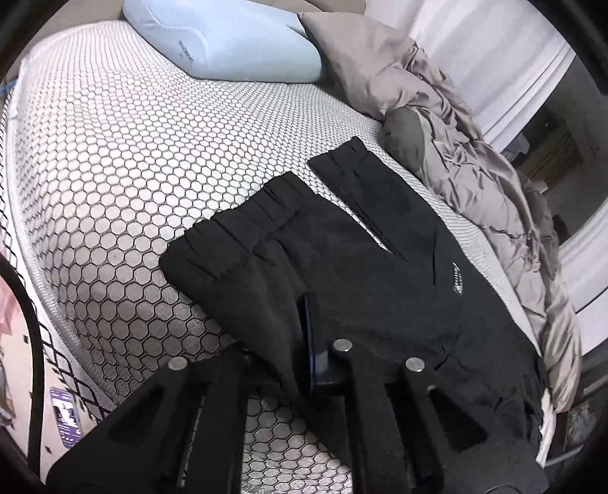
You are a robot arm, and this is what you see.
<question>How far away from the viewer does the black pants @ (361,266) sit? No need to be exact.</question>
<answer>20 cm</answer>
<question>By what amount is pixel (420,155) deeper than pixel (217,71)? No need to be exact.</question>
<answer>21 cm</answer>
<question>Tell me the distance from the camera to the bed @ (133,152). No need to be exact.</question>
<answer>14 cm</answer>
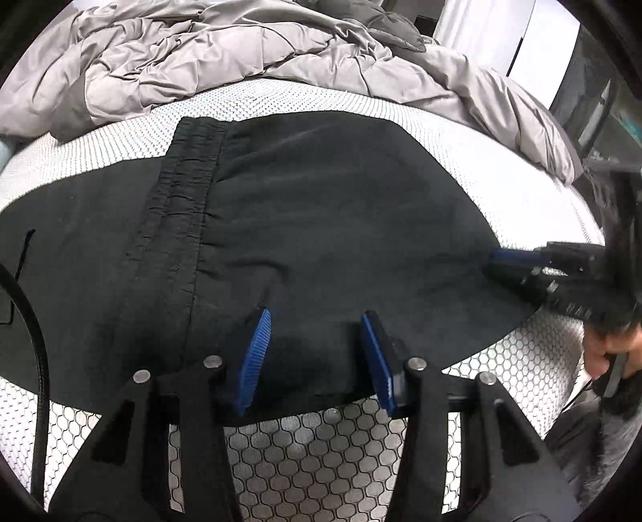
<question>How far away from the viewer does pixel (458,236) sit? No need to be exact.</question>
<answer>18 cm</answer>
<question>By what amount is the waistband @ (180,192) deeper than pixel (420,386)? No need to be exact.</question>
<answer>9 cm</answer>
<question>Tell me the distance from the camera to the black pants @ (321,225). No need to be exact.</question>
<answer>17 cm</answer>
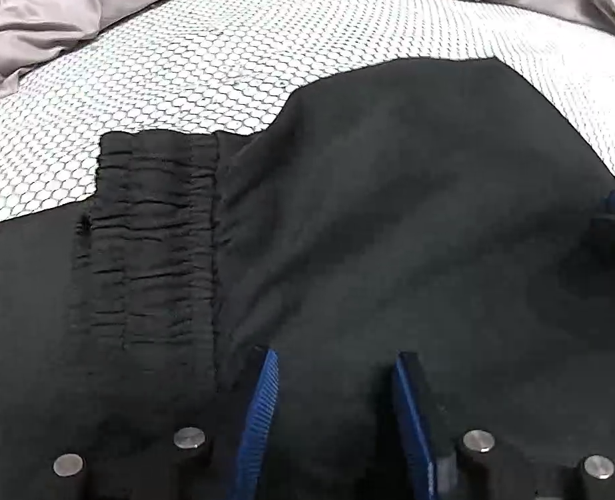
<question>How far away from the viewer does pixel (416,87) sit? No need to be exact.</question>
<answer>20 cm</answer>
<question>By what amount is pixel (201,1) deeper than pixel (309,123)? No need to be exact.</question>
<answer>17 cm</answer>
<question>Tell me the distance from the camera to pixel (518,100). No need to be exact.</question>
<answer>21 cm</answer>
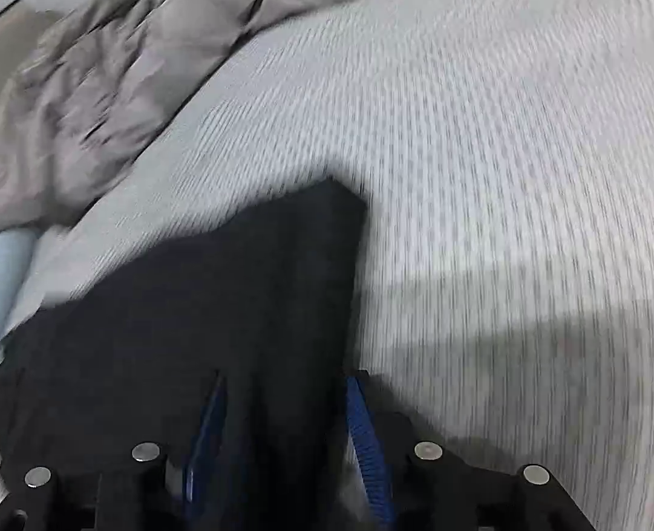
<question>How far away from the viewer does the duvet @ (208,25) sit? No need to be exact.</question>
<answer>36 cm</answer>
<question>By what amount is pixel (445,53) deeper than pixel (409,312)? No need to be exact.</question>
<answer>5 cm</answer>
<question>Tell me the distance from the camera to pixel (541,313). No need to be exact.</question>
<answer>11 cm</answer>
